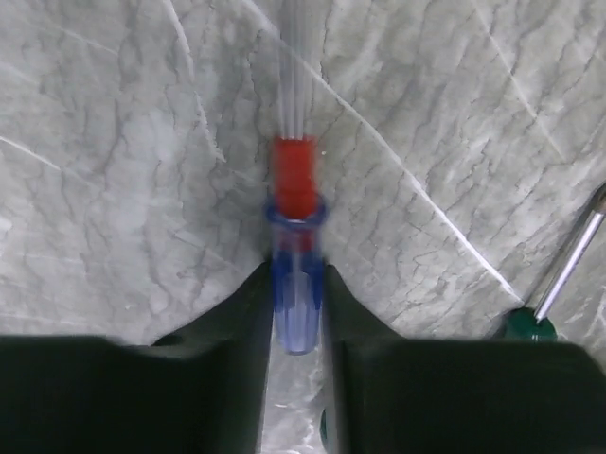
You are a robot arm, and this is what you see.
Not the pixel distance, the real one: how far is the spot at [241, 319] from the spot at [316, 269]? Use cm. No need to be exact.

My estimate is 6 cm.

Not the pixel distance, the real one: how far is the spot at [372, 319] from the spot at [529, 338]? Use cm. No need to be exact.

My estimate is 13 cm.

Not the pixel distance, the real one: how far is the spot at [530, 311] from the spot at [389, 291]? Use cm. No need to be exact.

My estimate is 7 cm.

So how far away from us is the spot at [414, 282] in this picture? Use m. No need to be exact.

Somewhere near 0.16 m.

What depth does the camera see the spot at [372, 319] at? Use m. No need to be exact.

The spot at [372, 319] sits about 0.09 m away.

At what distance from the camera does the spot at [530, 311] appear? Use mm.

I'd estimate 179 mm.

